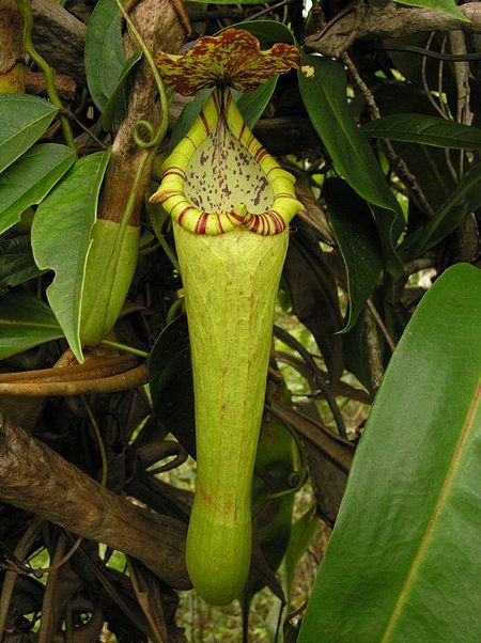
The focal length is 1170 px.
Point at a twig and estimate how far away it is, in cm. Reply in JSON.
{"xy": [390, 151], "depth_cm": 57.9}
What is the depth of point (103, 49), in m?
0.49
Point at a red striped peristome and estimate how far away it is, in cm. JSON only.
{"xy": [239, 213], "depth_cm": 45.9}
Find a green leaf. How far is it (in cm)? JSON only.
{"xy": [350, 145], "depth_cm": 51.0}
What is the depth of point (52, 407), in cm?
59.9
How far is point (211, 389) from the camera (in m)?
0.47
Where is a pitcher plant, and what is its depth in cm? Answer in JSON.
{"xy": [228, 289], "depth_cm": 45.8}
